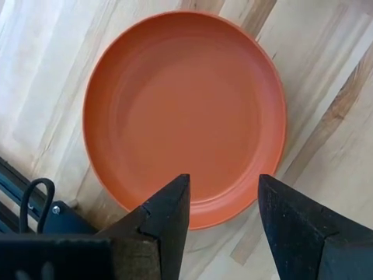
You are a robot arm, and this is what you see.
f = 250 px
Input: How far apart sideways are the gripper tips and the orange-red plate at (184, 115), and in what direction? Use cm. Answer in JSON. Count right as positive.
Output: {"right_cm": -3.1}
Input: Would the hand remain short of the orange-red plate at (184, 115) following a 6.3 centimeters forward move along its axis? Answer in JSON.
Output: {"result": true}
